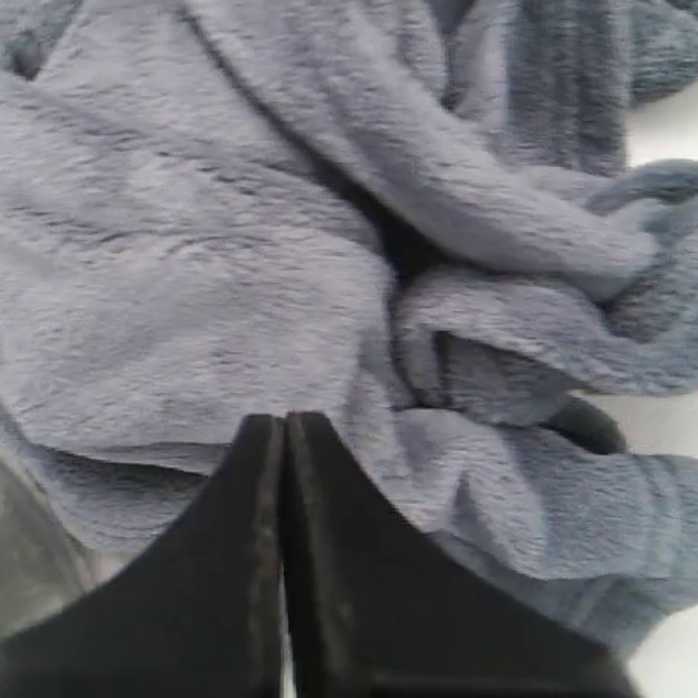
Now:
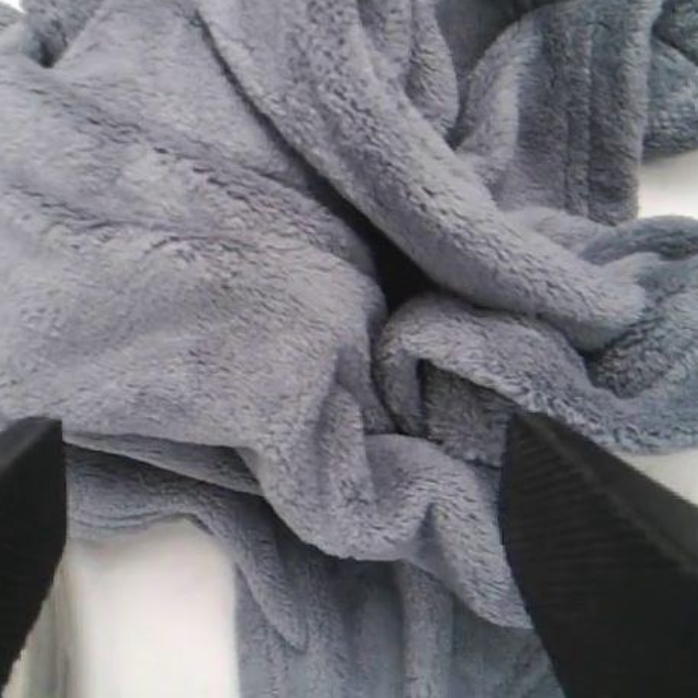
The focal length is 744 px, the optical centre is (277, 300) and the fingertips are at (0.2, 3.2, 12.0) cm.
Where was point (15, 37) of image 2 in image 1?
out of view
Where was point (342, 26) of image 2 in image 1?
[339, 5]
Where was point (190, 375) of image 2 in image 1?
[215, 376]
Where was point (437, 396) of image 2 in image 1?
[458, 366]
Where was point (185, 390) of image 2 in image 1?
[212, 392]
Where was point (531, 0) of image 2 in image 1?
out of view
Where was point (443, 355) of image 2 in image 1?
[465, 325]
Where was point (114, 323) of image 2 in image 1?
[133, 335]
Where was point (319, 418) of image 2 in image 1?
[349, 401]
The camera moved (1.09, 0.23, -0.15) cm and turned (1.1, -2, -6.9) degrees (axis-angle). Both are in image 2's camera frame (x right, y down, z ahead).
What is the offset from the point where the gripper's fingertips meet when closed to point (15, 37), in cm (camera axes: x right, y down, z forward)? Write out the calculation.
Match in image 1: out of view, so can't triangulate
Estimated depth ≈ 23.9 cm
Right of the camera ≈ -8.3 cm
Down from the camera ≈ -8.3 cm
From the fingertips = (right, down, depth) - fingertips = (-8.3, -8.3, 23.9) - (0.2, 3.2, 12.0) = (-8.5, -11.5, 11.9) cm
Between the fingers? no
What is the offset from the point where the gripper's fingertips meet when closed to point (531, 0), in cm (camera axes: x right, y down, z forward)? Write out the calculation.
Match in image 1: out of view, so can't triangulate
Estimated depth ≈ 23.5 cm
Right of the camera ≈ 7.9 cm
Down from the camera ≈ -9.3 cm
From the fingertips = (right, down, depth) - fingertips = (7.9, -9.3, 23.5) - (0.2, 3.2, 12.0) = (7.7, -12.5, 11.5) cm
Between the fingers? no
